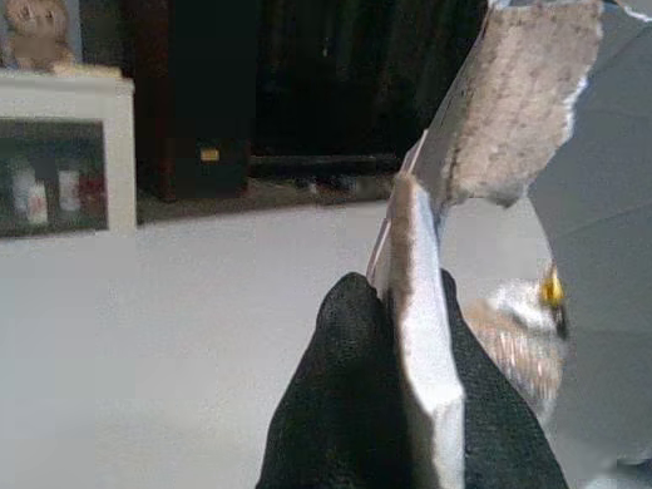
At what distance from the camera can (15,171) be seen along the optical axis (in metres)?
1.00

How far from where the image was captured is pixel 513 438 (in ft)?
0.20

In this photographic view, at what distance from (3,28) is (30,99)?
0.973 ft

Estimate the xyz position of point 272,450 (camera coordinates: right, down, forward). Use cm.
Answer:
(-0.7, 2.7, 6.5)

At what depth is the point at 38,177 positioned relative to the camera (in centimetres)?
102.2

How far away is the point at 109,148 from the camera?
1048mm

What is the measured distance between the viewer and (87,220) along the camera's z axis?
110.3 centimetres

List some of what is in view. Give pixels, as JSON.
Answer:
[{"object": "card", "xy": [611, 207]}]

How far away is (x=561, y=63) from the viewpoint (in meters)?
0.07

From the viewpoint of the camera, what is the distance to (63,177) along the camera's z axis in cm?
105.0

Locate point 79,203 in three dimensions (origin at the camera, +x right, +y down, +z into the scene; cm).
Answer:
(-52.0, -8.5, 108.4)

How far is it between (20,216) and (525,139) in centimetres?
114.3

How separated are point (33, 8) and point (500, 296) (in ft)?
3.79

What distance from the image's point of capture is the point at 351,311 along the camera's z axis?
74 mm

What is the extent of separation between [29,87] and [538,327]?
94.6 cm
